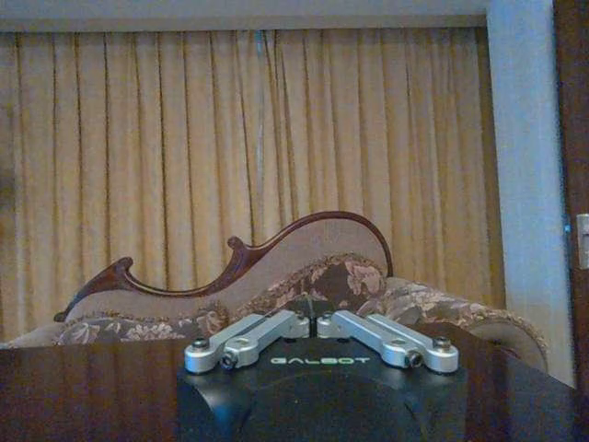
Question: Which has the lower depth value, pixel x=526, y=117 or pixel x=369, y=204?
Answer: Should be pixel x=526, y=117.

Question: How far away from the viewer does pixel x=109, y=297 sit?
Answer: Close to 1.76 m.

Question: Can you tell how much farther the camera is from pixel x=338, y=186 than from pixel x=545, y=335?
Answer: Pixel x=338, y=186 sits 0.68 m further back.

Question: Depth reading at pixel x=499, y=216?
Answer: 2.48 m from the camera.

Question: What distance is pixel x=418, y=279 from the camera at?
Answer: About 2.48 m.

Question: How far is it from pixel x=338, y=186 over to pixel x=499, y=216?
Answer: That's roughly 1.14 m.

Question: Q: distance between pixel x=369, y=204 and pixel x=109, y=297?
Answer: Roughly 1.67 m in a straight line.

